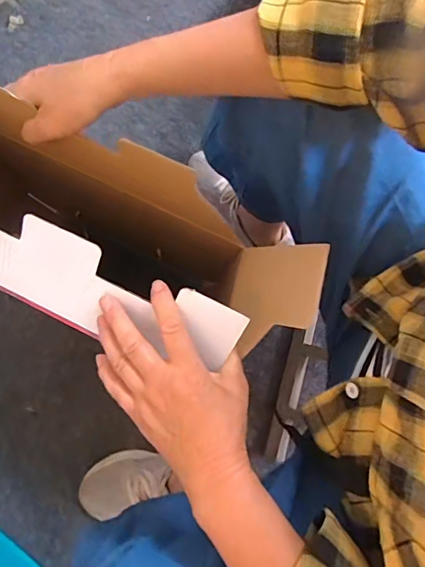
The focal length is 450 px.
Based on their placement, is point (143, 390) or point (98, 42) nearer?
point (143, 390)

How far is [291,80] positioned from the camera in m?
0.307

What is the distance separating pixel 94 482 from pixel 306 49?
0.657 metres

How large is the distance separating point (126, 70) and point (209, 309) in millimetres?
190

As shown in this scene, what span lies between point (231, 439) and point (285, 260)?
146 millimetres

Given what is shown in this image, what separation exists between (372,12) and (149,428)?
0.326 m

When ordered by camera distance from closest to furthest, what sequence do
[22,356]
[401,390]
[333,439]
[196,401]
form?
[401,390] < [196,401] < [333,439] < [22,356]

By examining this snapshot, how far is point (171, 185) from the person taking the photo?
1.226ft

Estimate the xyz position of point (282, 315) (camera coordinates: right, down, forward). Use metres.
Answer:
(0.055, 0.024, 0.369)

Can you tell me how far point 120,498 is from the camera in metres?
0.677

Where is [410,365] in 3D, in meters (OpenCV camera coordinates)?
(0.127, 0.052, 0.311)

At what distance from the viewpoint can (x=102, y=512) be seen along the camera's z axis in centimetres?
68.0

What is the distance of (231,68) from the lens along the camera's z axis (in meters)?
0.309

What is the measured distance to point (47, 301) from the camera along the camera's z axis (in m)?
0.401

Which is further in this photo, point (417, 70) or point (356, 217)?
point (356, 217)

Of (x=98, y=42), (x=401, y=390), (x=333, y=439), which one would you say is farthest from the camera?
(x=98, y=42)

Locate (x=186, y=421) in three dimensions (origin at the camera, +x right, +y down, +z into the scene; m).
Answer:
(-0.020, 0.102, 0.347)

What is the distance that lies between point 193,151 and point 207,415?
22.97 inches

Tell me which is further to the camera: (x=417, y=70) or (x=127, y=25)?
(x=127, y=25)

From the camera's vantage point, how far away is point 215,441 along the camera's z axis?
34.7cm

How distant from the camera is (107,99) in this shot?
0.321 metres

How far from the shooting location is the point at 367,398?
389 mm

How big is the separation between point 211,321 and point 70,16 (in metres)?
0.808
